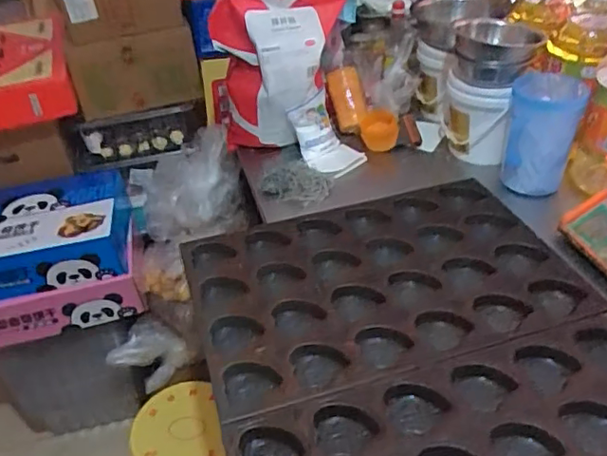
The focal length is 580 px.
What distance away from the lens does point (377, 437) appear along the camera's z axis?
2.440ft

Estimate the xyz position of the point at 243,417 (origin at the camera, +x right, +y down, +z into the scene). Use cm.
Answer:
(-7.9, 24.8, 76.5)

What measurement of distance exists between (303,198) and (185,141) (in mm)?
490

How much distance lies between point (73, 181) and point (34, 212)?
143 mm

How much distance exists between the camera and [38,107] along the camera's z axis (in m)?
1.337

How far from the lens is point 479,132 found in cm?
123.6

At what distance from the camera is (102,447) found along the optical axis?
67.65 inches

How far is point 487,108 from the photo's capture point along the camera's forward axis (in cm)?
119.3

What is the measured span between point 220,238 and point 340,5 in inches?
23.74

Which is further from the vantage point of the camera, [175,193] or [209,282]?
[175,193]

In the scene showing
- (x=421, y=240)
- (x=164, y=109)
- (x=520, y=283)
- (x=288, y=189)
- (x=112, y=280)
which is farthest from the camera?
(x=164, y=109)

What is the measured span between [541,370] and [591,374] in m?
0.065

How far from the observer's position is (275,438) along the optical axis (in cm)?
75.4

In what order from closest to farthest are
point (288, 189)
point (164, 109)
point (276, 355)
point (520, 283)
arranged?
1. point (276, 355)
2. point (520, 283)
3. point (288, 189)
4. point (164, 109)

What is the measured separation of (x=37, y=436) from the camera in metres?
1.771

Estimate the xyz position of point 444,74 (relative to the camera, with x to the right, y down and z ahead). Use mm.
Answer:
(324, -352, 1344)

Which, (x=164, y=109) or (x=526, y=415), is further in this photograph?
(x=164, y=109)

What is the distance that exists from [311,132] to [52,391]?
119.2cm

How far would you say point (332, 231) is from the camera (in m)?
1.077

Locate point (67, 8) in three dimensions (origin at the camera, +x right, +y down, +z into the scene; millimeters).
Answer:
(-603, -562, 1492)

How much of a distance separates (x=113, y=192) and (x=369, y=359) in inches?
36.89

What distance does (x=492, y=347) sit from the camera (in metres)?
0.843
